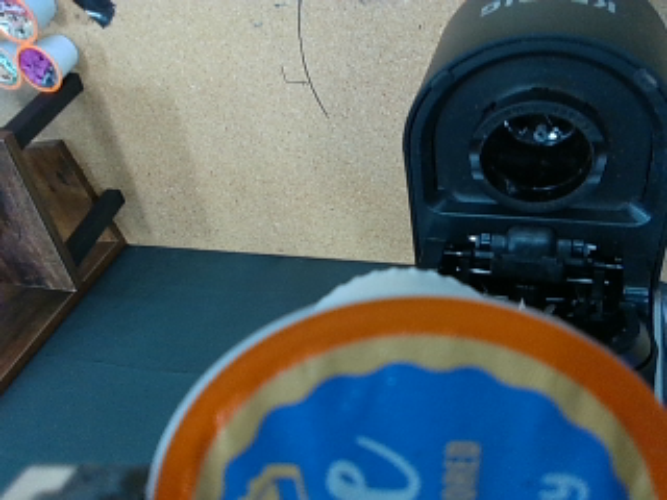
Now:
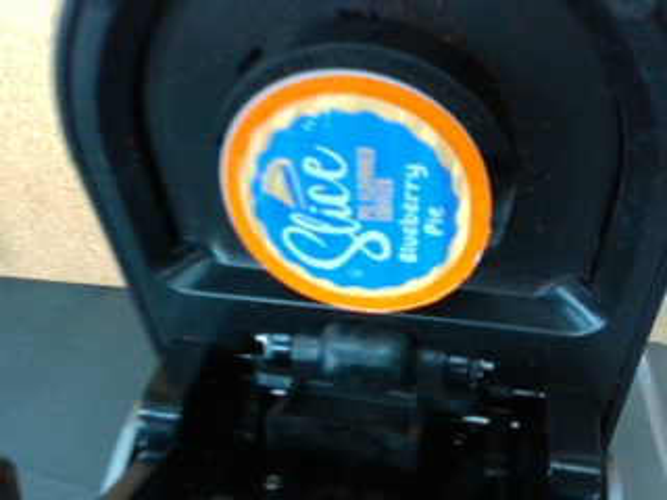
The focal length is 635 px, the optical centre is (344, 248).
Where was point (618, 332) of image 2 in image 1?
[657, 221]
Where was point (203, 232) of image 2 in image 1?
[449, 184]
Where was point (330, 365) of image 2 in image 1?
[512, 247]
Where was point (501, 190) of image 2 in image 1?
[600, 157]
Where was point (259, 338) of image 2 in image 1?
[472, 238]
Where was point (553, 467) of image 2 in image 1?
[625, 288]
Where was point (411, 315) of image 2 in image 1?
[555, 219]
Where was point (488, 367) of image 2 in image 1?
[593, 248]
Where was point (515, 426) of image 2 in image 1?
[607, 283]
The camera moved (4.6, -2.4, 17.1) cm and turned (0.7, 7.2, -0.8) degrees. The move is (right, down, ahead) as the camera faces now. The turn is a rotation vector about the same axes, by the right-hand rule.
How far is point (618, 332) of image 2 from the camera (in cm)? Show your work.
Same point in image 1: (657, 221)
Lens distortion: small
With the camera's turn undone = (657, 221) rotated by (-0.7, -7.2, 0.8) degrees = (563, 234)
Shift in y = 234 − 332 = -98 px
Pixels from centre = 234 − 248 = -14 px
Depth = (focal length × move down − pixels from centre × move ahead) / shift = (635 × (-2.4) − (-14) × 17.1) / (-98) = (-1524 − (-239.4)) / (-98) = -1284.6 / (-98) = 13.1 cm
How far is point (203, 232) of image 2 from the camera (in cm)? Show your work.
Same point in image 1: (449, 184)
Lens distortion: small
With the camera's turn undone = (449, 184) rotated by (-0.7, -7.2, 0.8) degrees = (369, 194)
Shift in x = 369 − 203 = 166 px
Pixels from centre = 369 − 344 = 25 px
Depth = (focal length × move right − pixels from centre × move ahead) / shift = (635 × 4.6 − 25 × 17.1) / 166 = (2921 − 427.5) / 166 = 2493.5 / 166 = 15.0 cm
